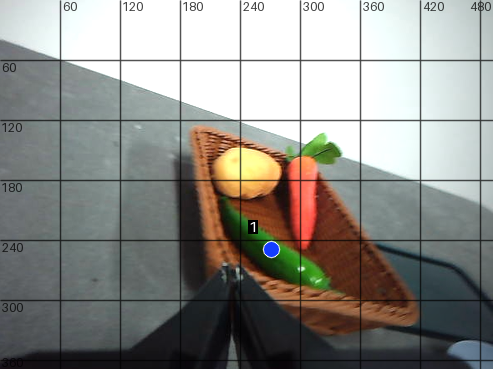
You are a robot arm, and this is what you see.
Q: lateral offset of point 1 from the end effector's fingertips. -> That's 38 mm to the right.
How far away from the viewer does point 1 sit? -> Somewhere near 354 mm.
